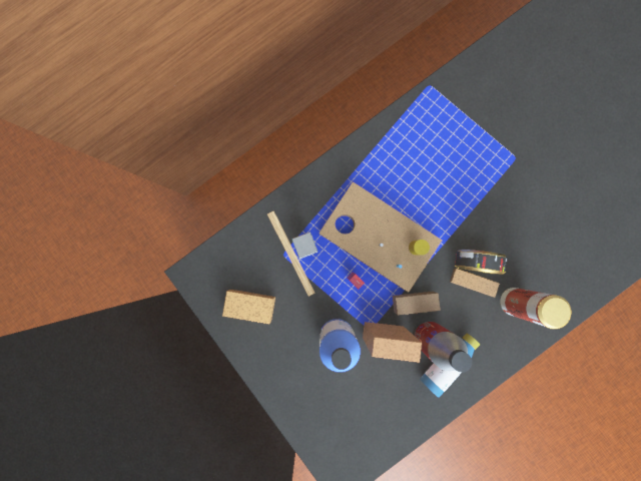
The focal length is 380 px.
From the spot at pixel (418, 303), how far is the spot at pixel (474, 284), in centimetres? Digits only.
12
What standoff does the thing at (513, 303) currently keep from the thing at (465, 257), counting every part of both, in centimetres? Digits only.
4
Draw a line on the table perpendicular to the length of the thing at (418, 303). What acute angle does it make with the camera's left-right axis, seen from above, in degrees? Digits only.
85
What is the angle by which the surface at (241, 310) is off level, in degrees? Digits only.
0
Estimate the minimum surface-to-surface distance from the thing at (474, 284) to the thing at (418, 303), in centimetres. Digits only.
4
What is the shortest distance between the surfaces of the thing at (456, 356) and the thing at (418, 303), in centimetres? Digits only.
2
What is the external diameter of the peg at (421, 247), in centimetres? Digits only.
3
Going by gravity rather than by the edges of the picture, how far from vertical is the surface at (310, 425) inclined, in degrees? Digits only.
90
